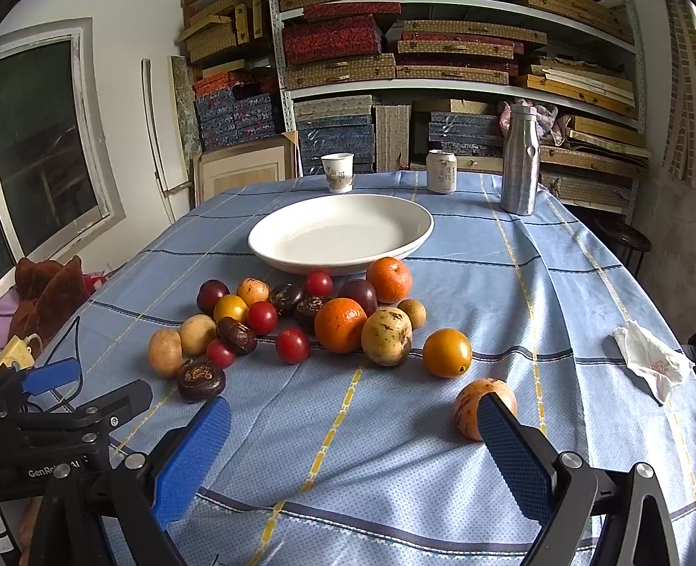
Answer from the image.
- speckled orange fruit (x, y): 470,409
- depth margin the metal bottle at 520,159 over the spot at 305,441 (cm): 28
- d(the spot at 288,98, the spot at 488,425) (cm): 164
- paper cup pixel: 337,172
